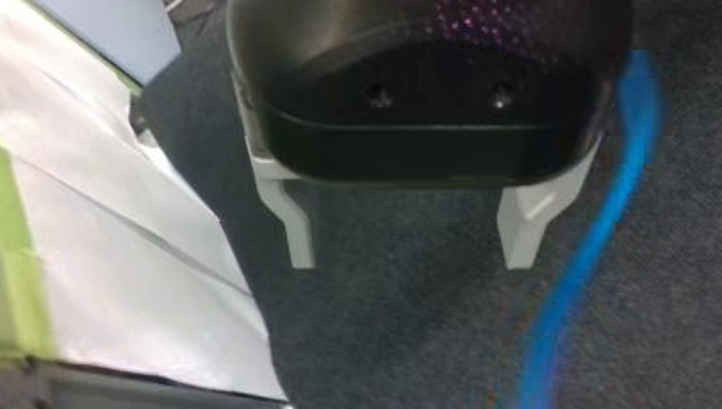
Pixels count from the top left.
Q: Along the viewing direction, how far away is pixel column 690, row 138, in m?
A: About 0.513 m.
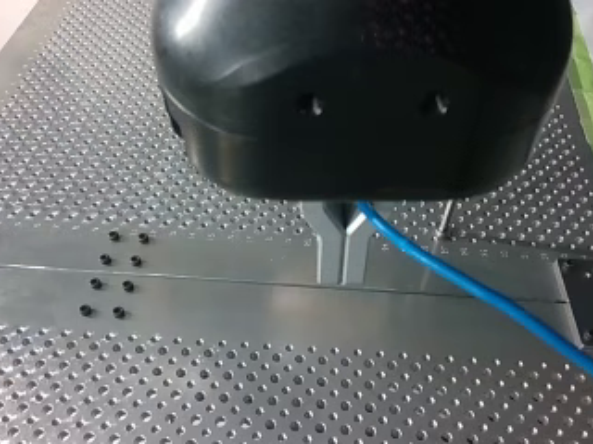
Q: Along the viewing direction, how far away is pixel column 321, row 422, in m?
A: About 0.449 m.
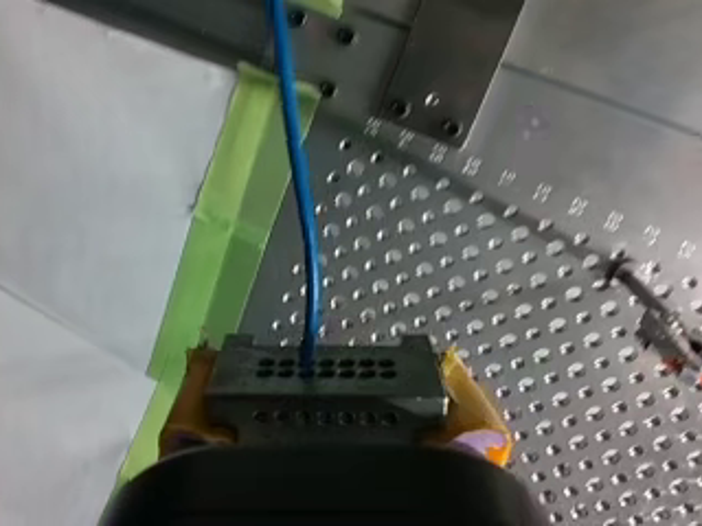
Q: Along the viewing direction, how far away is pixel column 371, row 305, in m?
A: About 0.399 m.
